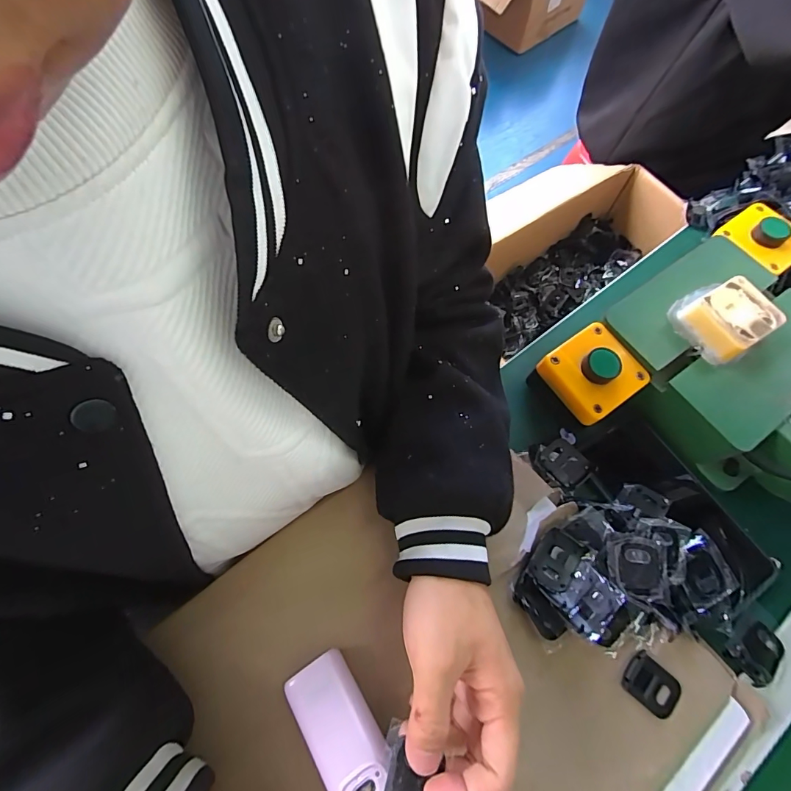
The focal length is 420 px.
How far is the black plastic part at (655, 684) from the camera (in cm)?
30.2
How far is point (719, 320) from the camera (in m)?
0.336
